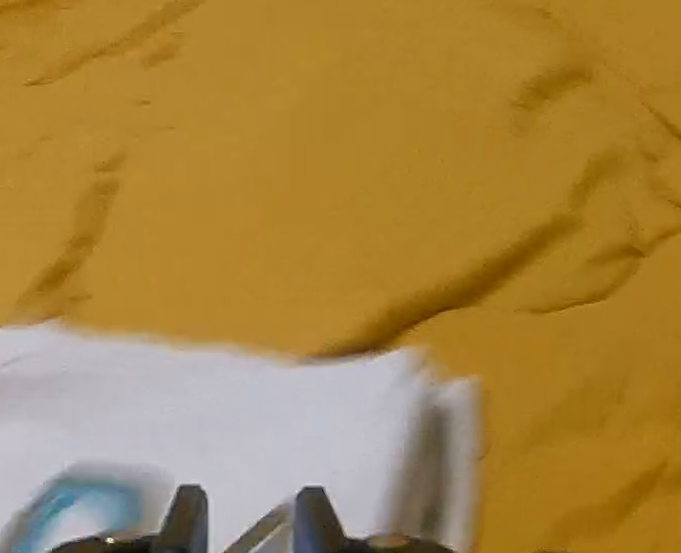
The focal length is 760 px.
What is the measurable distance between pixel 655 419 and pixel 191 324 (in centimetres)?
22.9

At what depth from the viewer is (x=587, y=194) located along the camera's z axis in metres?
0.34

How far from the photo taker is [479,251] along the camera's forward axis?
33.4cm

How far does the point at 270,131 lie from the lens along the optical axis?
51.8cm

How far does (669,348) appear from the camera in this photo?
254 millimetres

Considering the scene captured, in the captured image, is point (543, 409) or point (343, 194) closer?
point (543, 409)

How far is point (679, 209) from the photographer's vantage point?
308 millimetres

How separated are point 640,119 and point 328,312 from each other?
19.4cm

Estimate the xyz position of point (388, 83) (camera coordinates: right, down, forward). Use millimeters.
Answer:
(34, -133, 513)

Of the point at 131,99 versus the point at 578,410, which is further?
the point at 131,99

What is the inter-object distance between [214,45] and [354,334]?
49.5cm

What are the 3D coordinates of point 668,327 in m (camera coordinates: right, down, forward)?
(0.121, 0.017, 0.261)

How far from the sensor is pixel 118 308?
40.9 cm

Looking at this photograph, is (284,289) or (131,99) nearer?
(284,289)

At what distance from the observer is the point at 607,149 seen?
1.185 feet

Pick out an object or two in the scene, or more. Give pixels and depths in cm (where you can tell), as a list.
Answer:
- bedspread (513, 97): 43.6 cm
- shirt (176, 414)

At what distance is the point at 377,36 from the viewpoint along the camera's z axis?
59.1 centimetres

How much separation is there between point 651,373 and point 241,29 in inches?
23.69
